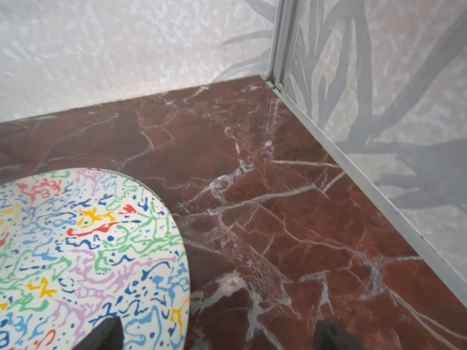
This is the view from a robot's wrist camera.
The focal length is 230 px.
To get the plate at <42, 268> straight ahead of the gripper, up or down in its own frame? Down.
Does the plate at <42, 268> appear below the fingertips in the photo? No.
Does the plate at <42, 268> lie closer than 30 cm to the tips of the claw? Yes.
